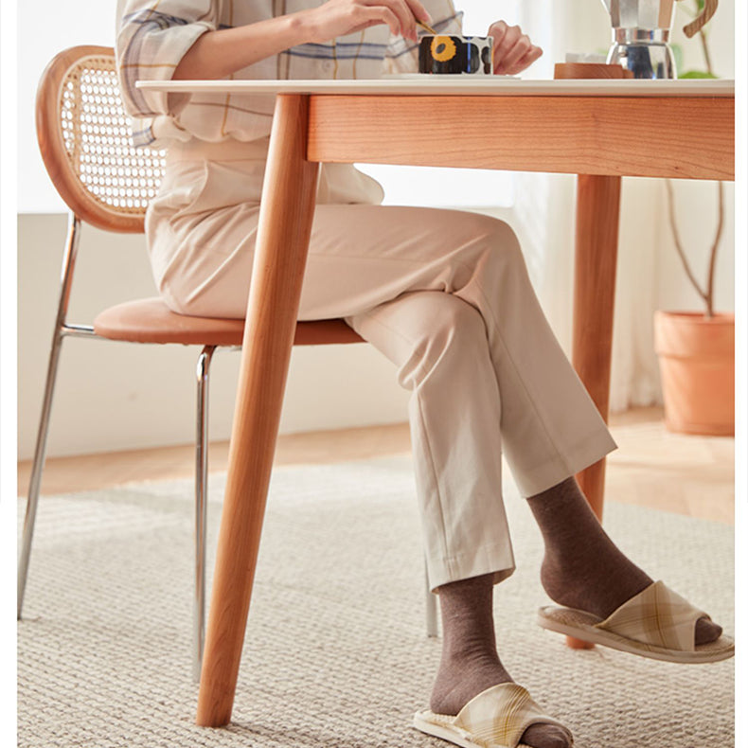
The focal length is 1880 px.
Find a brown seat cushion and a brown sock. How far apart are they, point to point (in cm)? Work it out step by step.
Brown seat cushion: at (200, 329), depth: about 246.4 cm
Brown sock: at (588, 559), depth: about 242.6 cm
Difference in the image plane: about 58.5 cm
Depth difference = 246.4 - 242.6 = 3.8 cm
Total distance = sqrt(difference in the image plane^2 + depth difference^2) = sqrt(58.5^2 + 3.8^2) = 58.6 cm
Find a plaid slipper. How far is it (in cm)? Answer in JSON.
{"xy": [642, 627], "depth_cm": 241.2}
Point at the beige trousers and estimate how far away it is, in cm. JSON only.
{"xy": [416, 326], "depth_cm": 227.8}
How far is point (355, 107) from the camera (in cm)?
214.8
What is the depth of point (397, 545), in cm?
330.5
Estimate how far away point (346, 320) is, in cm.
244.3
